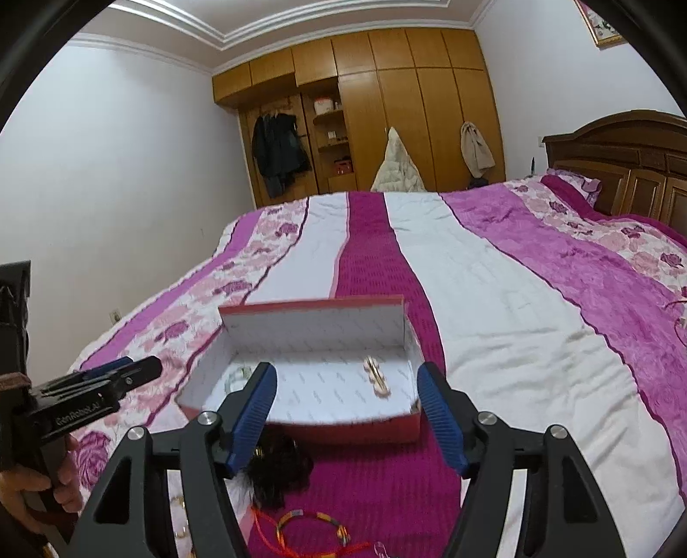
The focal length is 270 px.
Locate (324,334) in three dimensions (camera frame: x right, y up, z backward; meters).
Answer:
(-0.027, -0.078, -0.370)

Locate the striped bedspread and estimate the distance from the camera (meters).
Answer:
(496, 301), 0.416 meters

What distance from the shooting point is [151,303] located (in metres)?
0.698

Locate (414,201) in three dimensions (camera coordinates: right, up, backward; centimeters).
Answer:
(33.3, 37.3, -119.7)

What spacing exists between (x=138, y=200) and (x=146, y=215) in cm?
14.4

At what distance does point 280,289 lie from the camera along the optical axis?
613mm

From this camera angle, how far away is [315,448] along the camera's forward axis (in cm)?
22.6

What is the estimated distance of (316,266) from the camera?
0.736m

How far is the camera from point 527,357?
0.901 ft

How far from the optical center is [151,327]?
20.70 inches

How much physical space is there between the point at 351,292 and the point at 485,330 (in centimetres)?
27.9

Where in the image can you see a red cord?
[310, 530]

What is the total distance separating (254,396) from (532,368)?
1.059ft

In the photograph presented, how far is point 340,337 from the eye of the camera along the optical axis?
14.50 inches

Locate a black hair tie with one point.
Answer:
[280,470]

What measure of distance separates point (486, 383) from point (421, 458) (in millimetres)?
119

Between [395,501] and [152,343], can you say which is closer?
[395,501]

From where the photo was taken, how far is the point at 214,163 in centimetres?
241.6

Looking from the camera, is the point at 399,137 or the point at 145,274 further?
the point at 399,137

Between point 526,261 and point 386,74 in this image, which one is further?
point 386,74
